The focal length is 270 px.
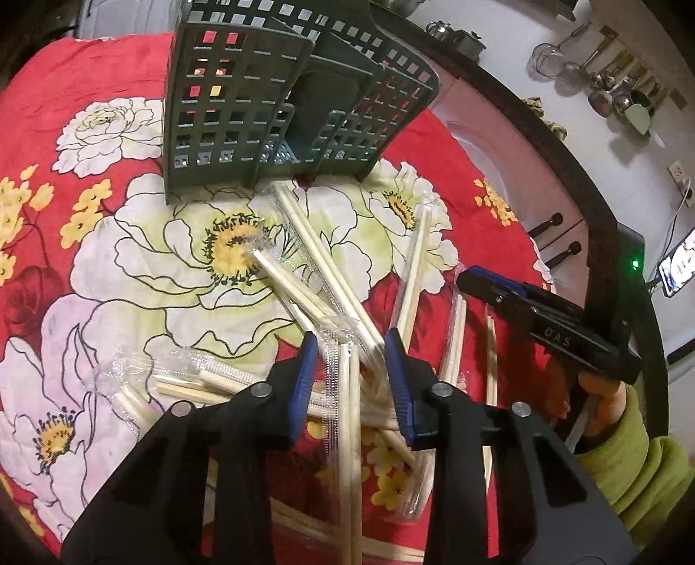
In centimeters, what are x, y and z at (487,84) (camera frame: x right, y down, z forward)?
(26.9, -36.9, 36.4)

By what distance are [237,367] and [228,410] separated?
0.140ft

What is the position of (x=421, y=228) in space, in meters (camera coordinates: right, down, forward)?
(0.065, -0.042, 0.225)

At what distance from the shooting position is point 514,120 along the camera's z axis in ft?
1.148

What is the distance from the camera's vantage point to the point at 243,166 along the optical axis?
15.1cm

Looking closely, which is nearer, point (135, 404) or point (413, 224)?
point (135, 404)

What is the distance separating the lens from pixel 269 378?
0.284 feet

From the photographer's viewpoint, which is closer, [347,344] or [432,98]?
[347,344]

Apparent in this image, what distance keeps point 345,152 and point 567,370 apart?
9.71 inches

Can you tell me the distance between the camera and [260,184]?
165mm

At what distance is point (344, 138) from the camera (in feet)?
0.572

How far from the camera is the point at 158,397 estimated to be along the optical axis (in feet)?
0.275

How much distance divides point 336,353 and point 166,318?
8.3 centimetres

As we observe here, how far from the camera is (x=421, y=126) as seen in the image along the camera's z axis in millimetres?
361

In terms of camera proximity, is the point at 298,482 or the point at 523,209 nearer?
the point at 298,482

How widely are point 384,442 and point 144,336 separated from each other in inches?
5.10

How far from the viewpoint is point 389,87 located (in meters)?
0.141

